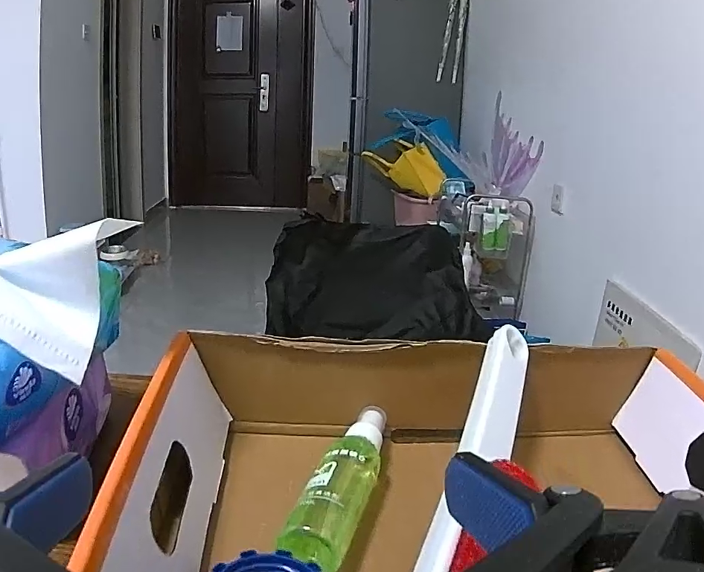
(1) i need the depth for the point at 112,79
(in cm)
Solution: 313.8 centimetres
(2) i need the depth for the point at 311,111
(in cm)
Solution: 436.7 centimetres
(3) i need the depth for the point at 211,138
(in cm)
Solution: 435.5 centimetres
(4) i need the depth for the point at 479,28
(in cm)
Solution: 241.5 centimetres
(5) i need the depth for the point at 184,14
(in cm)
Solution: 399.9 centimetres
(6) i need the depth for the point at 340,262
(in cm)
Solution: 137.3 centimetres
